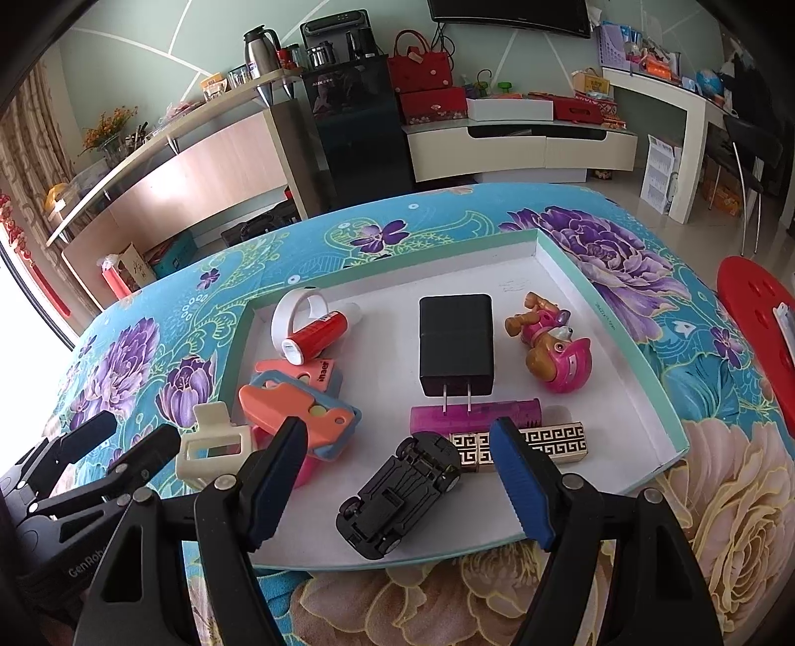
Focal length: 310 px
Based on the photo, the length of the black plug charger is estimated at 55 mm.
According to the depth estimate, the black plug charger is 159 mm from the camera.
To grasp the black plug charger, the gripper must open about 38 mm.
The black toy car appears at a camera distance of 130 mm.
